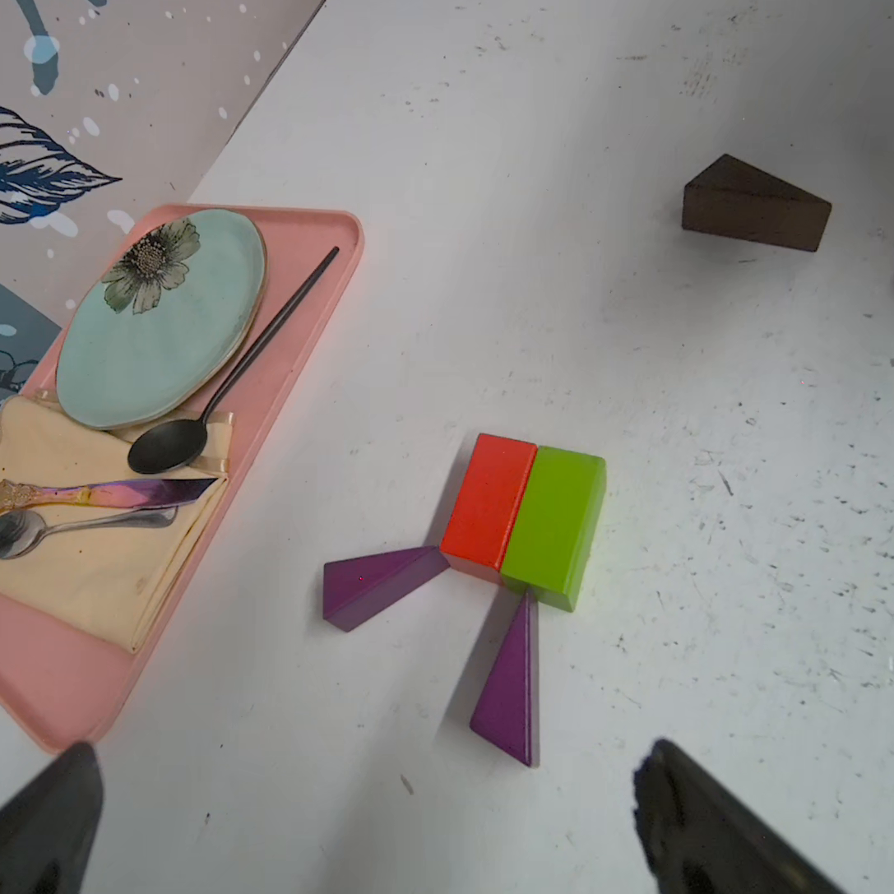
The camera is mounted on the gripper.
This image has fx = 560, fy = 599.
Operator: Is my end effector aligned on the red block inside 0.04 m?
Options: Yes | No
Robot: No
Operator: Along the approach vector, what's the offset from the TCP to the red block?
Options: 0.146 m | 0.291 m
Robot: 0.146 m
